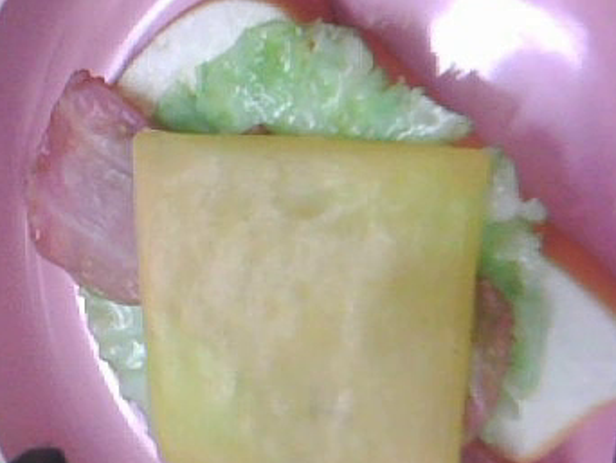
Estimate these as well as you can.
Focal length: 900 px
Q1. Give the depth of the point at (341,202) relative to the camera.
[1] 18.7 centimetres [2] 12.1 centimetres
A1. [1]

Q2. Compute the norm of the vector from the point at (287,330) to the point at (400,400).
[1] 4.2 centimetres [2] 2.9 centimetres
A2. [2]

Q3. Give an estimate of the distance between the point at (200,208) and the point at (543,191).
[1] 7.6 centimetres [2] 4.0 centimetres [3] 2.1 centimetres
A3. [1]

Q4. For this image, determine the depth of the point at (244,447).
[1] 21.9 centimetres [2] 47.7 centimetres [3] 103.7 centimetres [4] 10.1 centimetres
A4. [1]

